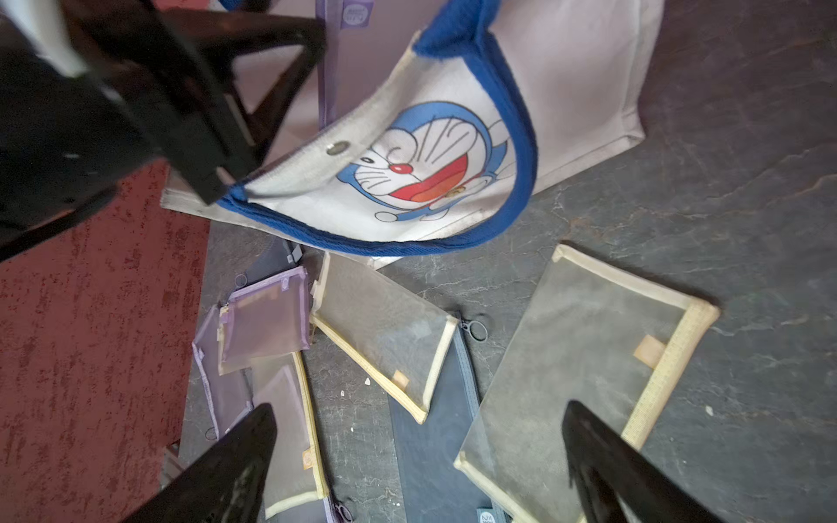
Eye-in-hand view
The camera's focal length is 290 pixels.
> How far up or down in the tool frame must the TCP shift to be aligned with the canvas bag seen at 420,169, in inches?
Up 1.8 inches.
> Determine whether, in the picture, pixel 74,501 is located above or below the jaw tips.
Below.
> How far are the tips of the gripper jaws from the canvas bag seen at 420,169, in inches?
6.3 inches.
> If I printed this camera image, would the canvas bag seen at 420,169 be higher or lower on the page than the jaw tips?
Higher.
